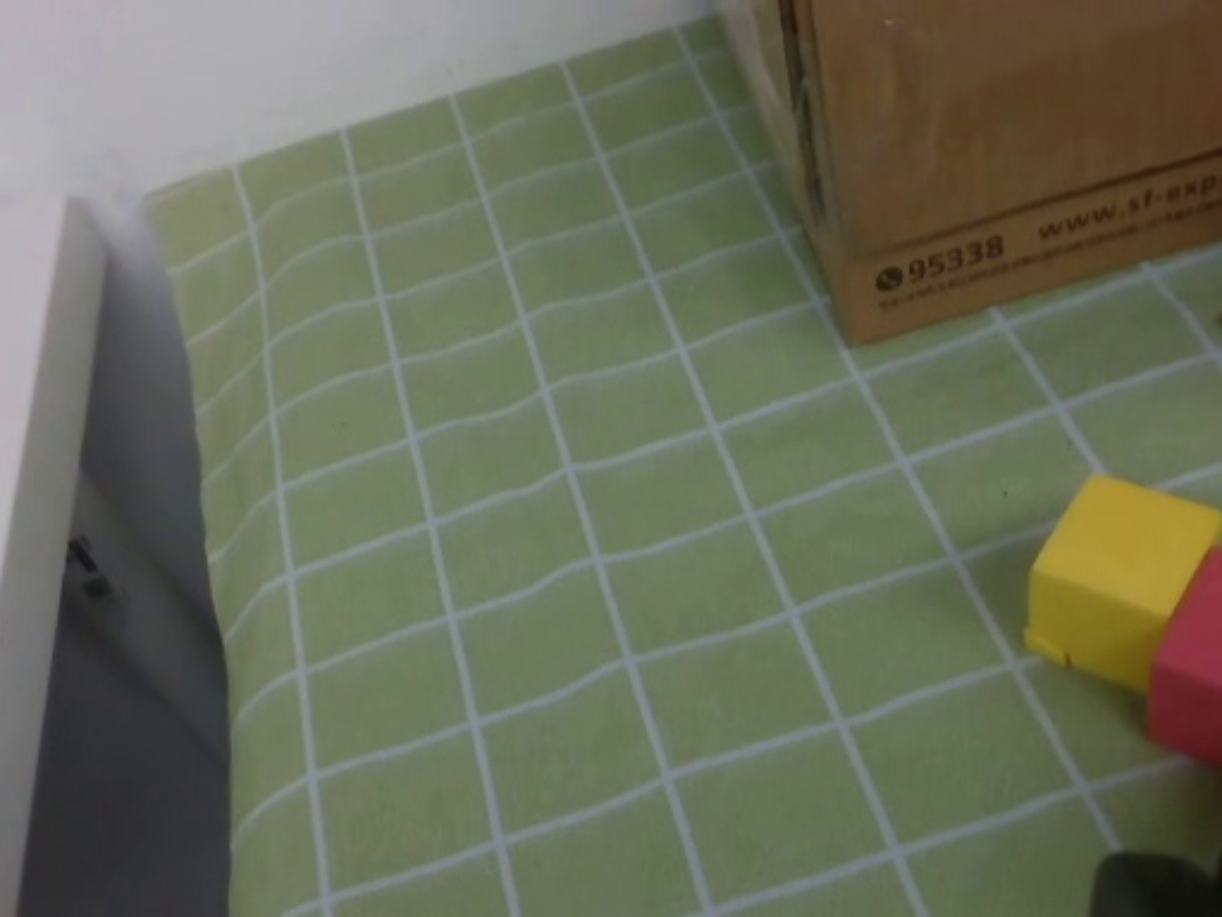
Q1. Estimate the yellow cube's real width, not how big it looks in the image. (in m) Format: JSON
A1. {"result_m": 0.034}

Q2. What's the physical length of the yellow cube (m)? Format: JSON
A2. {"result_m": 0.049}

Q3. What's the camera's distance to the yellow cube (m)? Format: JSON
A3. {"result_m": 0.354}

